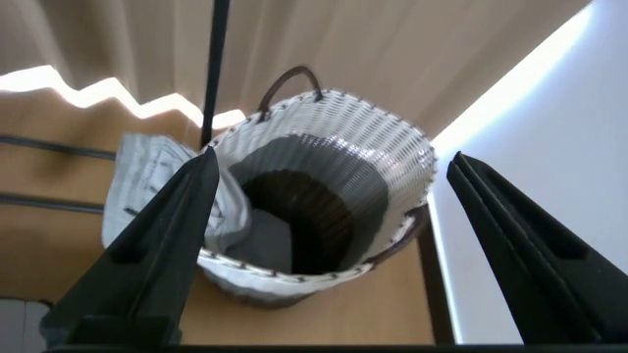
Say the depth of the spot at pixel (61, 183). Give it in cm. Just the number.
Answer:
72.5
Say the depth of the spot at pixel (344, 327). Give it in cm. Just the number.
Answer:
84.6
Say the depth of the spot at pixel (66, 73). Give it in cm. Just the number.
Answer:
80.6
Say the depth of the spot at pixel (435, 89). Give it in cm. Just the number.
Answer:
86.8
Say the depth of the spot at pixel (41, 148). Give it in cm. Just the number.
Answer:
73.9
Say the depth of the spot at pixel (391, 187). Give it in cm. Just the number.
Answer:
72.0
